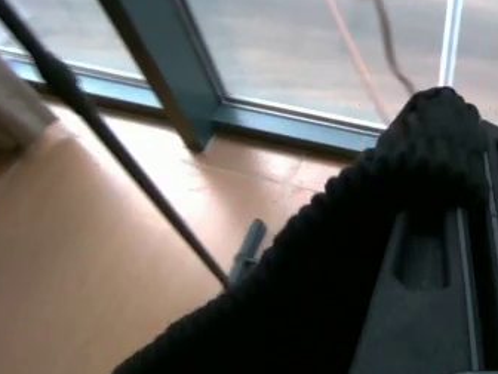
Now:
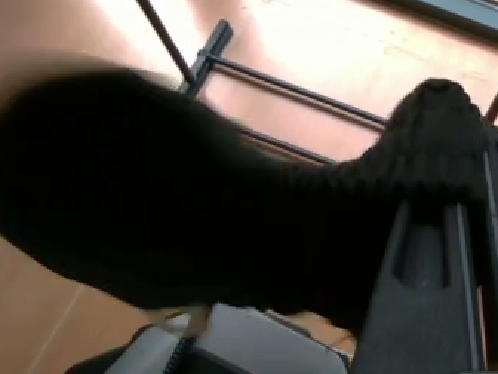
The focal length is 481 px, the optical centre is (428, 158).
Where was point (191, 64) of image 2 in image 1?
[229, 271]
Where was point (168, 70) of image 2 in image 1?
[204, 281]
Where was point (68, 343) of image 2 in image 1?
out of view
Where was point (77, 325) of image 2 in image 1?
out of view
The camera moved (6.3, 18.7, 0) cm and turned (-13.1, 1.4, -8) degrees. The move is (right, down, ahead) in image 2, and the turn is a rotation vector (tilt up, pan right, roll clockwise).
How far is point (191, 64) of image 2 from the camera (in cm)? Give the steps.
Match in image 1: (229, 271)
Lens distortion: small
With the camera's turn undone = (229, 271) rotated by (13.1, -1.4, 8) degrees = (213, 131)
Shift in y = 131 - 64 = 67 px
Pixels from centre = 131 - 158 = -27 px
Depth = (focal length × move down - pixels from centre × move ahead) / shift = (481 × 18.7 - (-27) × 0) / 67 = (8994.7 - 0) / 67 = 8994.7 / 67 = 134.2 cm
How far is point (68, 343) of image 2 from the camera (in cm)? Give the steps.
Match in image 1: out of view, so can't triangulate
Estimated depth ≈ 104.5 cm
